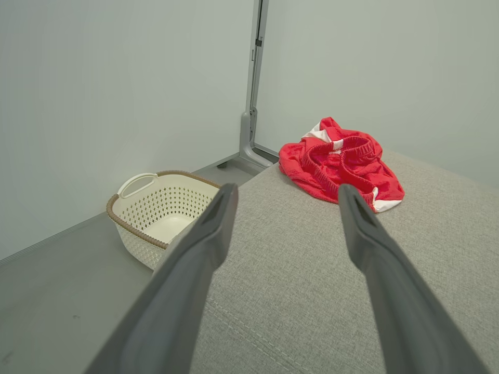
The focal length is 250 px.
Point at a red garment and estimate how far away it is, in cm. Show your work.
Pixel: (334, 156)
Opposite edges: (292, 143), (404, 194)
Apparent size = √((404 - 292)² + (194 - 143)²) = 123 px
Physical size ≈ 19.0 cm
Depth = focal length × physical size / apparent size = 250 × 19.0 / 123 = 38.6 cm
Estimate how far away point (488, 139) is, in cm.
70.0
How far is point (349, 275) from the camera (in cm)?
25.6
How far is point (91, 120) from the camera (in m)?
0.537
